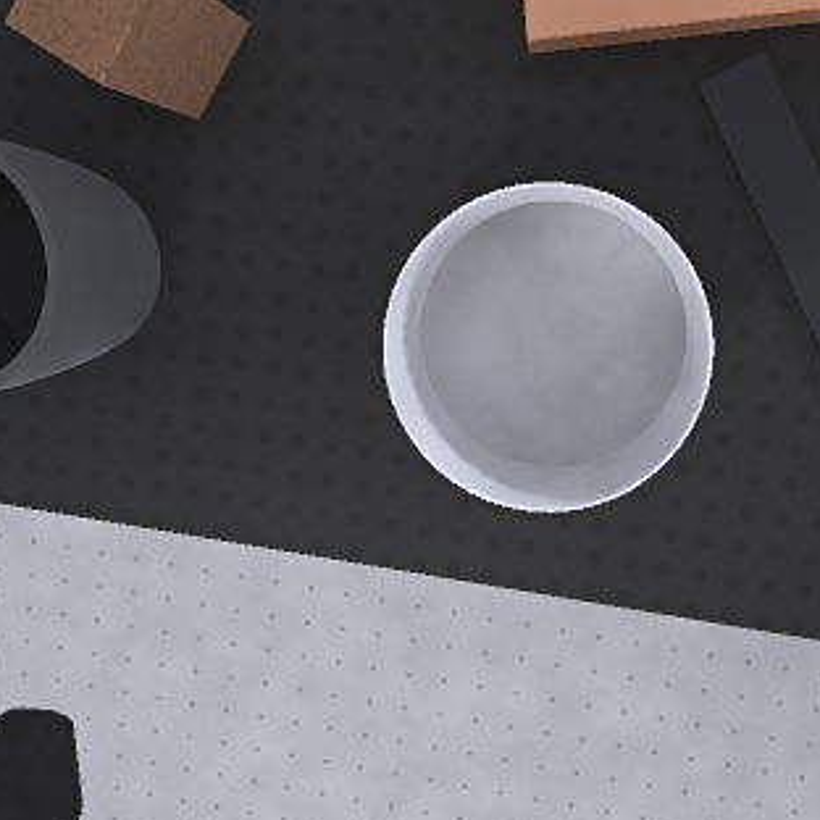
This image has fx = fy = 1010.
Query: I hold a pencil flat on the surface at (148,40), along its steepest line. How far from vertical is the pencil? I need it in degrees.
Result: 0°.
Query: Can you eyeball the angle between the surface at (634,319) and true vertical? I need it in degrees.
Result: 90°.
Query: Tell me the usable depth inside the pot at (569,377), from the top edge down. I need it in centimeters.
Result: 6.8 cm.
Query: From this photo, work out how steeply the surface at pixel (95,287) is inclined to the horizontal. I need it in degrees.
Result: 88°.
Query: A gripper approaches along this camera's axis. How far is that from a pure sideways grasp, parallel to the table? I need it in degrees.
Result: 77°.
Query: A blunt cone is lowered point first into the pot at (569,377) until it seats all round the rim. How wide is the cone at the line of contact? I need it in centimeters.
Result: 11.2 cm.
